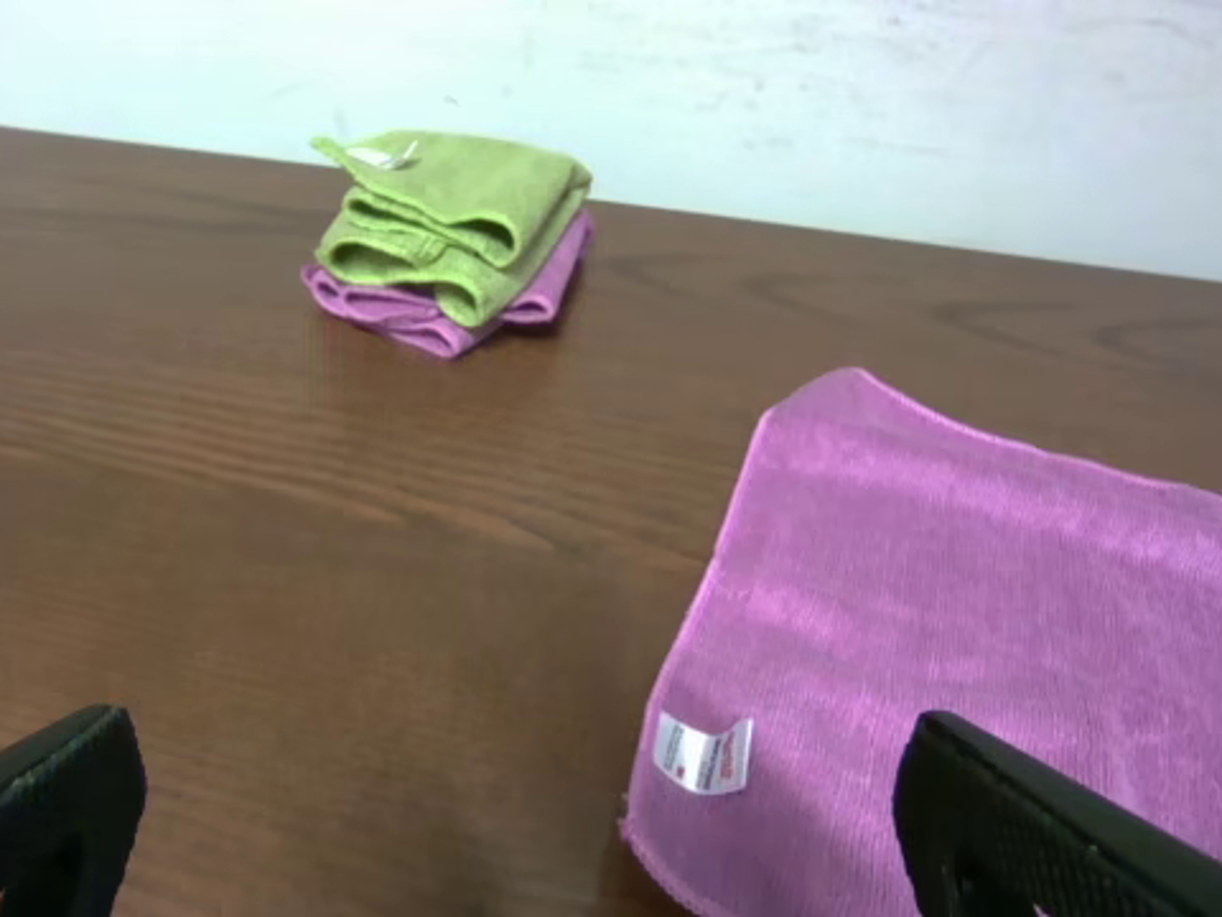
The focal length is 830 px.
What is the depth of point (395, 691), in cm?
27.8
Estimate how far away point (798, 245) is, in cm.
55.8
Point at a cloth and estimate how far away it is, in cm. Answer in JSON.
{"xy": [1029, 589], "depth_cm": 32.6}
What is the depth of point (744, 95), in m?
0.568
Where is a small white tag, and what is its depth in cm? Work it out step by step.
Position in the image: (701, 760)
Edges: (654, 750), (746, 758)
Size in the image = √((746 − 654)² + (758 − 750)²) = 92 px
Real size ≈ 2.9 cm
Depth = focal length × real size ÷ size in the image = 830 × 2.9 ÷ 92 = 26.2 cm
